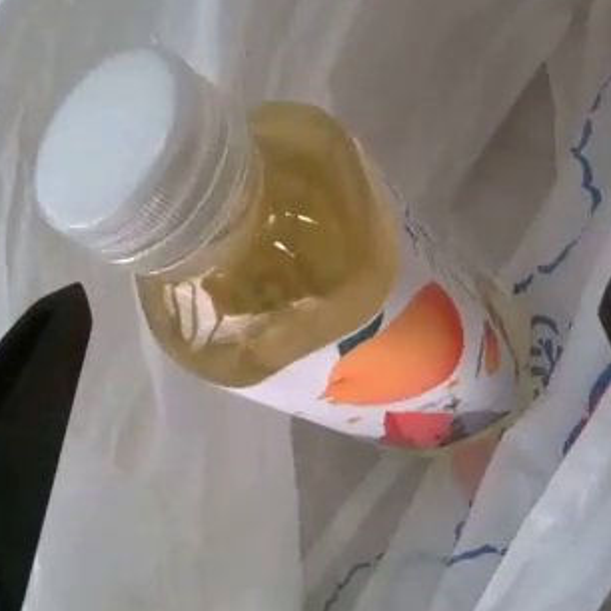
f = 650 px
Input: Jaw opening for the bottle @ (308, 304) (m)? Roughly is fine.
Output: 0.06
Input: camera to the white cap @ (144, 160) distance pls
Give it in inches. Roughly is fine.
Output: 4
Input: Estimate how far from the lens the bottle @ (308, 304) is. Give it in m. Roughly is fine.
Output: 0.14
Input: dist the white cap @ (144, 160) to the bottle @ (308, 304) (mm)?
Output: 47
